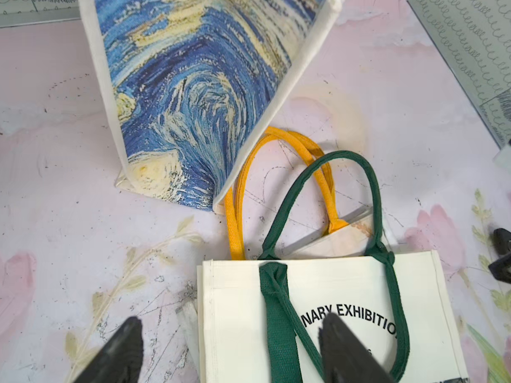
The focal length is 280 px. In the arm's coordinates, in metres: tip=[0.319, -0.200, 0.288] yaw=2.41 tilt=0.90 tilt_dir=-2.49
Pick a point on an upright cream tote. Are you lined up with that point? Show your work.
Upright cream tote: pixel (193, 56)
Where the gripper would land if lowered straight down: (184, 311)
Gap right in the image ≈ -0.015 m (measured in the arm's xy plane; from this camera angle, the point appears right of the landing spot)
Gap up in the image ≈ 0.168 m
Image right, in the arm's axes = (cos(yaw), sin(yaw)) = (cos(2.41), sin(2.41)) = (-0.744, 0.668)
Image up, in the arm's axes = (-sin(yaw), cos(yaw)) = (-0.668, -0.744)
Move = gap right × image right + gap up × image up = -0.015 × (-0.744, 0.668) + 0.168 × (-0.668, -0.744) = (-0.101, -0.135) m
Goal = tip + move = (0.319, -0.200) + (-0.101, -0.135) = (0.218, -0.335) m
Length of the move = √((-0.101)² + (-0.135)²) = 0.169 m
Lined up (within 0.02 m)? 0.169 ≥ 0.02, so no
